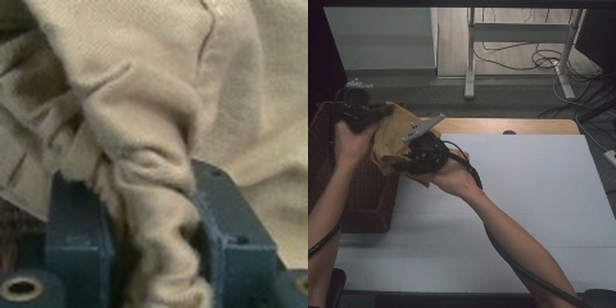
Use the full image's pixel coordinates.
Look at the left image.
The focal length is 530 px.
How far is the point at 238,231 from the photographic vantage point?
0.078m

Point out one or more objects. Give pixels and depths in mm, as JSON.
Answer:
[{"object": "tan cloth", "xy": [152, 233], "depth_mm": 76}]

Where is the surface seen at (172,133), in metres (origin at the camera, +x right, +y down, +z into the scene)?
(0.002, -0.003, 0.082)

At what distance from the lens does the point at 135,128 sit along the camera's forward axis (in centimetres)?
7.8

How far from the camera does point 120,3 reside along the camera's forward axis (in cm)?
8.3

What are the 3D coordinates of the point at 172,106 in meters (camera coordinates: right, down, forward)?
(0.002, -0.007, 0.083)

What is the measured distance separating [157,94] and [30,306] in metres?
0.037

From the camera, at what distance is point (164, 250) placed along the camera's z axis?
0.075m

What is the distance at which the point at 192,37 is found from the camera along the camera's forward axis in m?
0.087

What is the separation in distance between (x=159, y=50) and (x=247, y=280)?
0.122 ft

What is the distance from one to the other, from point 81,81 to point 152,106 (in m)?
0.012

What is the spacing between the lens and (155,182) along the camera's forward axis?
78 mm

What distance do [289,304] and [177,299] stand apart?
0.015m

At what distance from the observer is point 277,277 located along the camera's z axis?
74 millimetres

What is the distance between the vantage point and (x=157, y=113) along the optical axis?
0.269 ft
